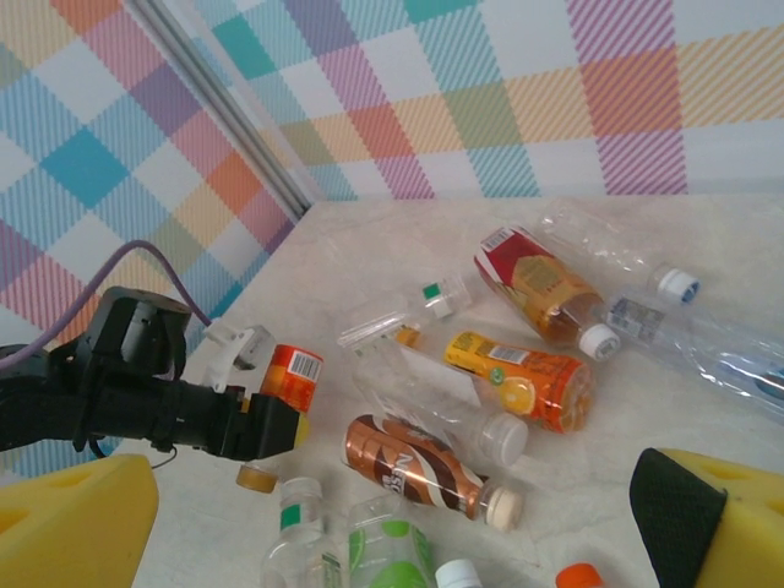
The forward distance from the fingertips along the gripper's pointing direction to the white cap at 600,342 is 0.287 metres.
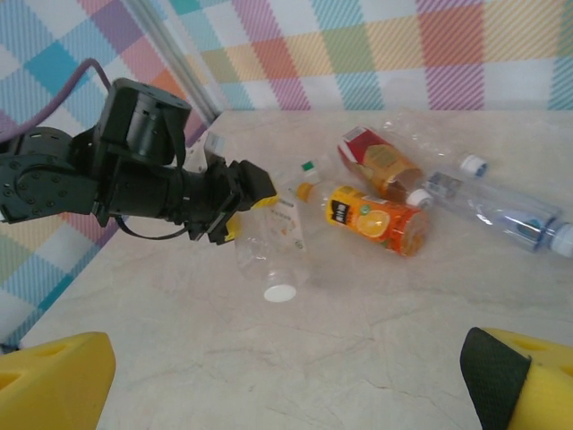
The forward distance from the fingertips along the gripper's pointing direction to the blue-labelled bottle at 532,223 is 0.270 metres.
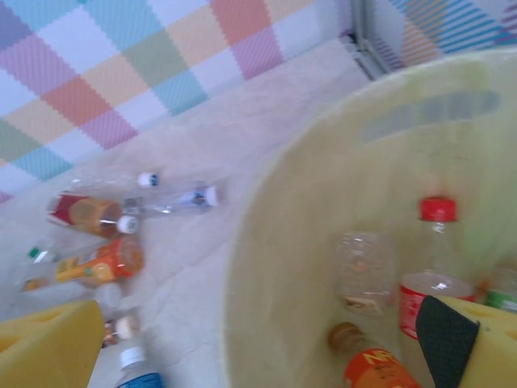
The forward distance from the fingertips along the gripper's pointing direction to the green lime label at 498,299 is 0.140 metres.
